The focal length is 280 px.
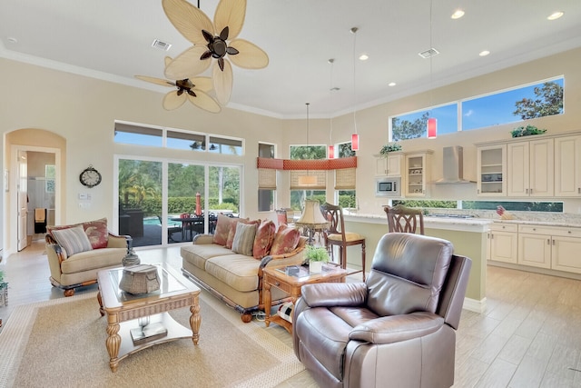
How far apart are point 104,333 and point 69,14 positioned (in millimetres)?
4296

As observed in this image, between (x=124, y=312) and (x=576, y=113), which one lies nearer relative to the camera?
(x=124, y=312)

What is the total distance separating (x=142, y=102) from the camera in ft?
20.7

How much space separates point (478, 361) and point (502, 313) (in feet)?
4.00

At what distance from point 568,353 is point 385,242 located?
1806mm

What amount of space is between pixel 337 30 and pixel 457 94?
3.37 m

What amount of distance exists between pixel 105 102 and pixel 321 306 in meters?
6.31

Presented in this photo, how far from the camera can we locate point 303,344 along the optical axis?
6.48 feet

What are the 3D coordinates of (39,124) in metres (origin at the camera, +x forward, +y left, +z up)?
(5.30, 4.81, 1.32)

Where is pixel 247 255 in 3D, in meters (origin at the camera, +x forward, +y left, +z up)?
(3.82, 0.60, -0.85)

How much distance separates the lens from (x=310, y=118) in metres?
8.72

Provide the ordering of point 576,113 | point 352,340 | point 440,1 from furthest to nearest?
1. point 576,113
2. point 440,1
3. point 352,340

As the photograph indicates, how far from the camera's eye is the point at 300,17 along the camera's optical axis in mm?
3986

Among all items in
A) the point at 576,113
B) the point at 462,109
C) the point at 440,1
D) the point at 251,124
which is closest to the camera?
the point at 440,1

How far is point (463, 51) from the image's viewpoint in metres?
4.93

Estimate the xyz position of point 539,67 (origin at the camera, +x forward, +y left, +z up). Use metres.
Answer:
(4.96, -4.47, 2.26)

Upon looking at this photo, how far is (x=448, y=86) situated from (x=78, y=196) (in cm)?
822

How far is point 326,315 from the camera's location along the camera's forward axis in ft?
6.46

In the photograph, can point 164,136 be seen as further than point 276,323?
Yes

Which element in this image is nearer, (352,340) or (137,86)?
(352,340)

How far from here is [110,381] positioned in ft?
6.68

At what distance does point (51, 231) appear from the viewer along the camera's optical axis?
3.89m

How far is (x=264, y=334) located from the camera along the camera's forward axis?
2717mm
